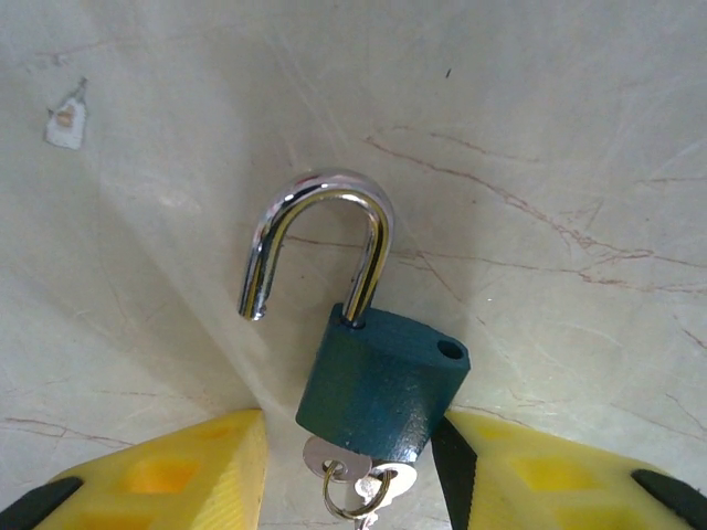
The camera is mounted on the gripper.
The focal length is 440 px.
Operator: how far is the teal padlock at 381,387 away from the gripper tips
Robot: ~26 millimetres.
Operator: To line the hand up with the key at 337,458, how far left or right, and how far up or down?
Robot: Left by 4 millimetres, down by 4 millimetres.
